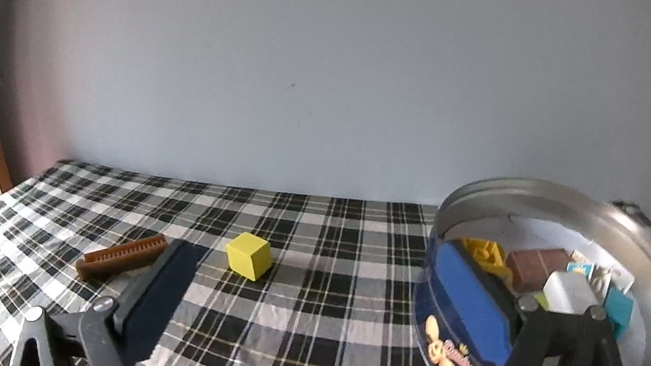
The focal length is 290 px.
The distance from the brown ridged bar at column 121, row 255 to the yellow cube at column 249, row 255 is 13 cm.
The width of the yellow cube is 4 cm.
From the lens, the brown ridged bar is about 21 cm away.
